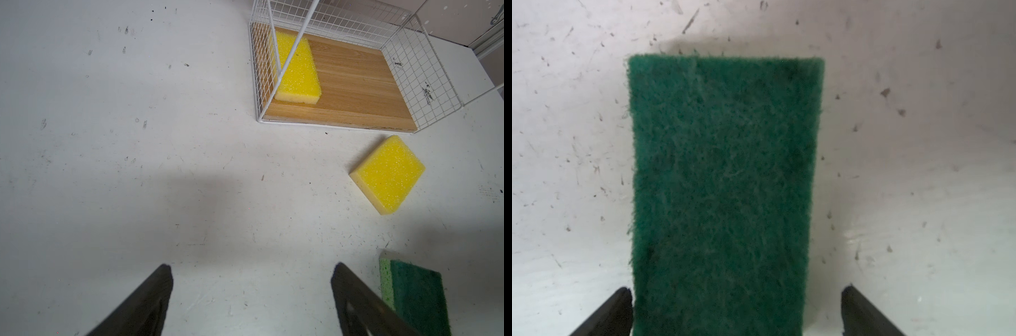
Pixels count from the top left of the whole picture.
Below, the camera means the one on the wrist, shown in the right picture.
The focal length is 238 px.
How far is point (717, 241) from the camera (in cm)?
8.9
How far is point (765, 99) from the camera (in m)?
0.082
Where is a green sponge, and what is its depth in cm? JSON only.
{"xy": [722, 203], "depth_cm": 8.7}
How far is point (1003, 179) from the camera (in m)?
0.095
